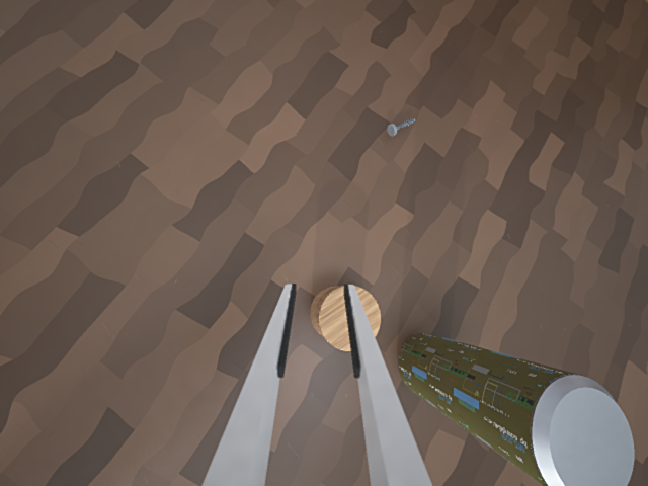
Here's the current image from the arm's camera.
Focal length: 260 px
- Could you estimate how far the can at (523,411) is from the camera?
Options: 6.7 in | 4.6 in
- 4.6 in
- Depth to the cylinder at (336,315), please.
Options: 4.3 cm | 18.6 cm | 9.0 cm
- 18.6 cm
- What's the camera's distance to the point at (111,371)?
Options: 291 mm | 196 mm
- 196 mm
